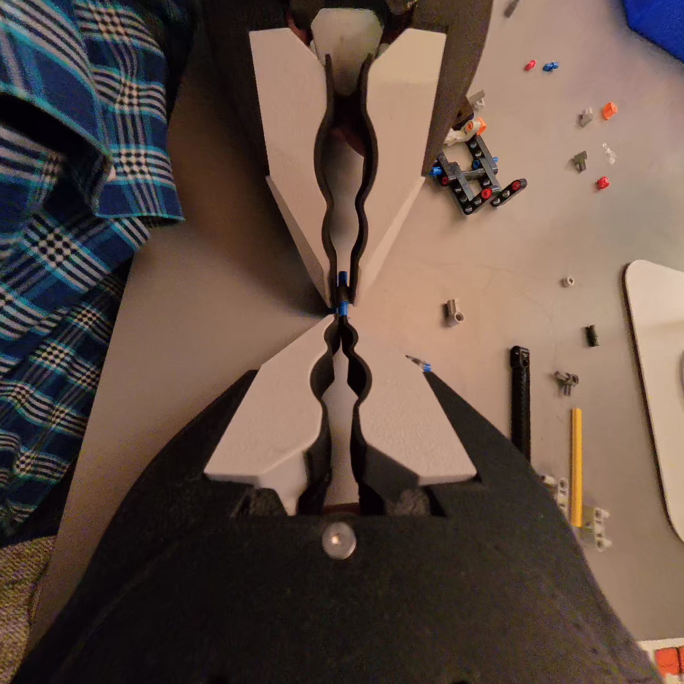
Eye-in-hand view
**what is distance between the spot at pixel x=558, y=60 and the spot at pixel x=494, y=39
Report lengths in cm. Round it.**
Close to 8 cm.

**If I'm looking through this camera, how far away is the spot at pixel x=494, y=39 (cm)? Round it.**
26 cm, roughly.

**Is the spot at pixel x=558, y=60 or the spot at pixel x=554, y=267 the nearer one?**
The spot at pixel x=554, y=267 is closer to the camera.

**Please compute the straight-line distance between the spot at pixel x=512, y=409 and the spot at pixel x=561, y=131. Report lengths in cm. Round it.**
Around 27 cm.

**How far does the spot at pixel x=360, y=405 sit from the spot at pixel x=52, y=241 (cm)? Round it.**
Just about 10 cm.

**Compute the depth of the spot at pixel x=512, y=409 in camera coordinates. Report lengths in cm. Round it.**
It's about 18 cm away.

